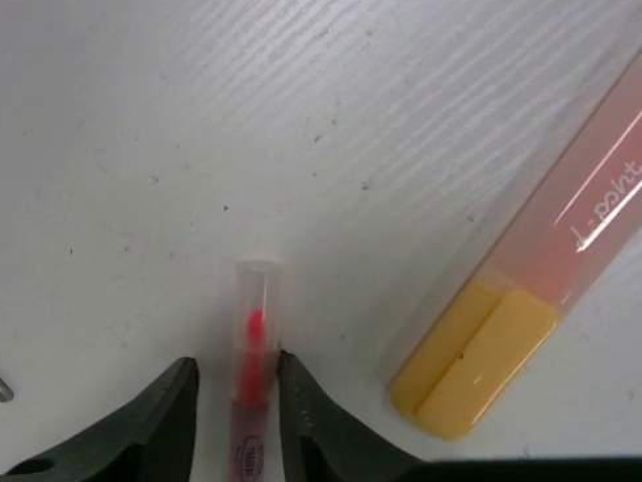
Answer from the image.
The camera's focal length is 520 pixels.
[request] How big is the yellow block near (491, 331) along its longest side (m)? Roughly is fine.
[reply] around 0.04 meters
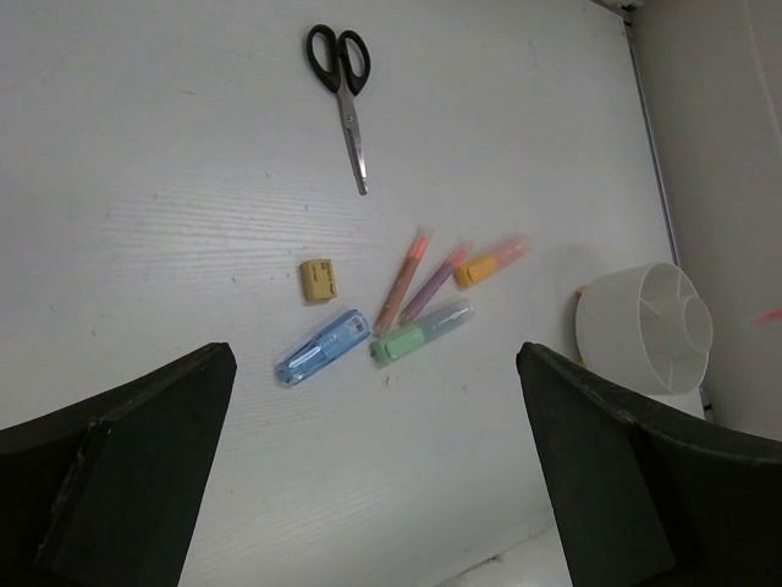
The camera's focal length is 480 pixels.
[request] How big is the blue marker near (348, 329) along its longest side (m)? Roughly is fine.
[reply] around 0.09 meters
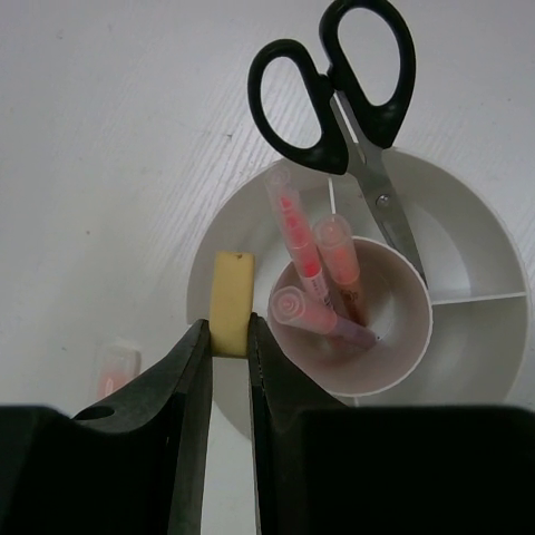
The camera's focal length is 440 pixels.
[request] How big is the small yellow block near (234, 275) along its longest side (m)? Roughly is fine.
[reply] around 0.03 meters
